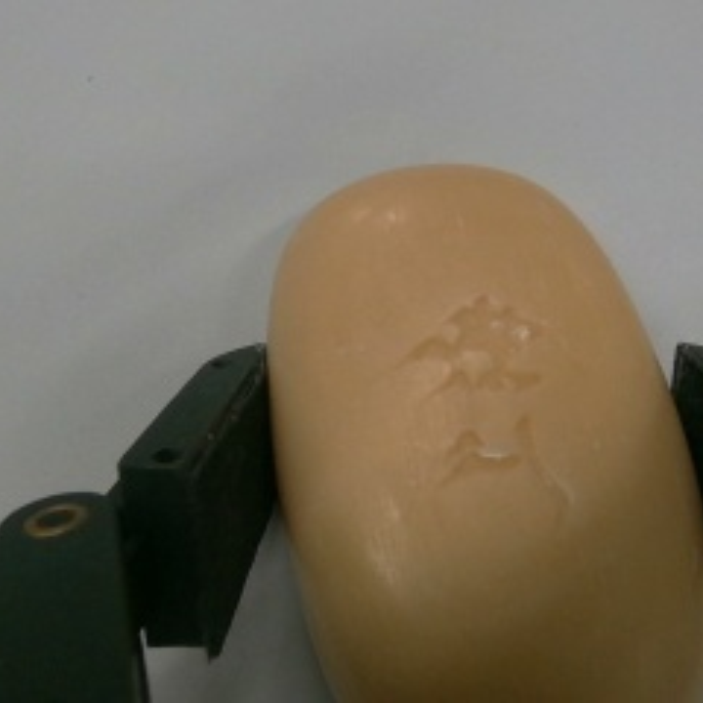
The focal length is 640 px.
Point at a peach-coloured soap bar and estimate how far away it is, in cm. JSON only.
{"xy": [490, 440], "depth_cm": 7.6}
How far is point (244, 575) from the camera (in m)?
0.080
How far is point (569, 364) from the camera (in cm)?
8.1
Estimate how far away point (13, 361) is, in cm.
11.4
